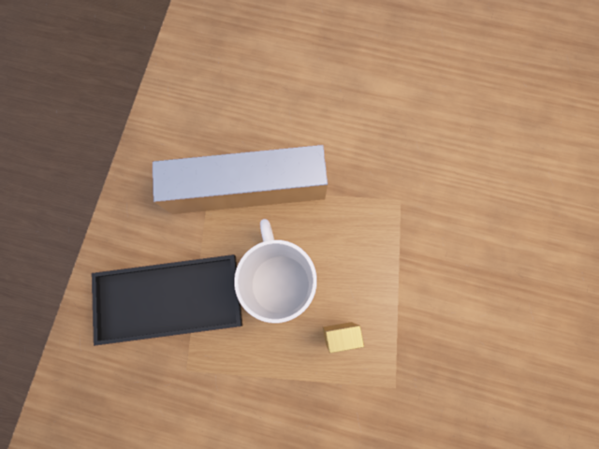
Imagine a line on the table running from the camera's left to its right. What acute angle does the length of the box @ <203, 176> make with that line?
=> 5 degrees
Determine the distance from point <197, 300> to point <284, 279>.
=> 4.4 inches
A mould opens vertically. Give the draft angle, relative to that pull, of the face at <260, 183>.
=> 90 degrees
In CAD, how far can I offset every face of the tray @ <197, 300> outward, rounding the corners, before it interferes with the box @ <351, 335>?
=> 3.9 inches
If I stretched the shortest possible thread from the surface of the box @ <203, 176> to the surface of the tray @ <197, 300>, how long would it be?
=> 2.5 inches
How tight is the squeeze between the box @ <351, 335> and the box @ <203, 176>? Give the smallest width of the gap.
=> 6.3 inches
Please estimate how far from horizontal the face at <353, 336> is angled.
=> 0 degrees
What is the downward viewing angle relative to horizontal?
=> 79 degrees
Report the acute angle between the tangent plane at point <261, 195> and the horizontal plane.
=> 90 degrees
